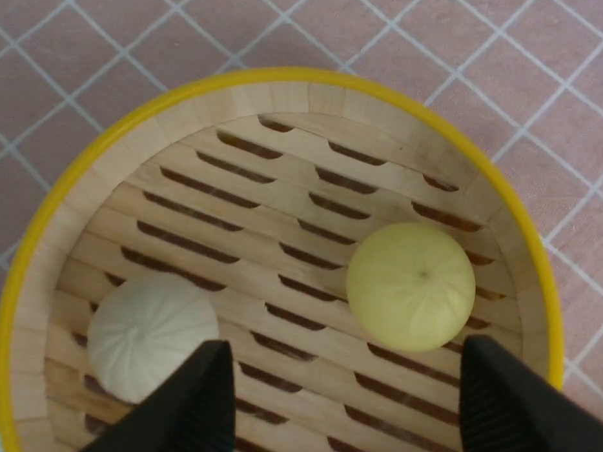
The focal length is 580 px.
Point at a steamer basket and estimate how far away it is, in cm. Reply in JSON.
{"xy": [229, 191], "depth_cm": 29.0}
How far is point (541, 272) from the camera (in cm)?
24.4
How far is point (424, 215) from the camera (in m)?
0.28
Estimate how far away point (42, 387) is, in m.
0.25
